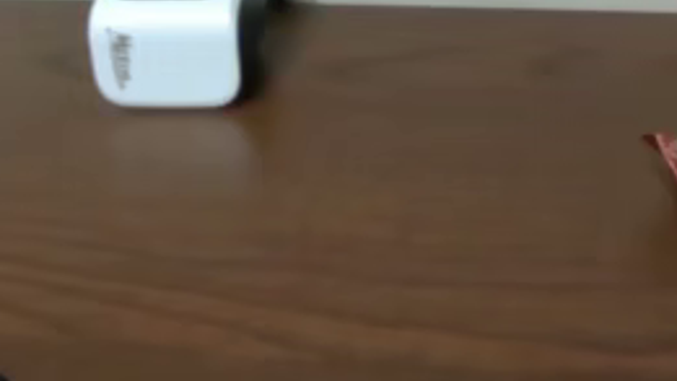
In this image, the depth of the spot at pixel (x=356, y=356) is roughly 13.2 inches.
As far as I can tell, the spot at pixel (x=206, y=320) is 14.2 inches from the camera.
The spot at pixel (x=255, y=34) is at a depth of 21.3 inches.
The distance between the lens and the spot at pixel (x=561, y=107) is 18.8 inches.
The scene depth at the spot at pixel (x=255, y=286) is 14.7 inches.
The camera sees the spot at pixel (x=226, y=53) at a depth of 18.9 inches.
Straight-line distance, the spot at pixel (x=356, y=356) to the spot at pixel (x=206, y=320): 2.7 inches.
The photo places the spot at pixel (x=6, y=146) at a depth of 19.4 inches.
